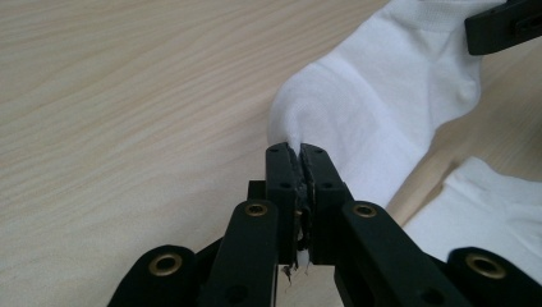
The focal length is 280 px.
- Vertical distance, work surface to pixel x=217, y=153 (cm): 0.0
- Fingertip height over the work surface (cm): 5.4
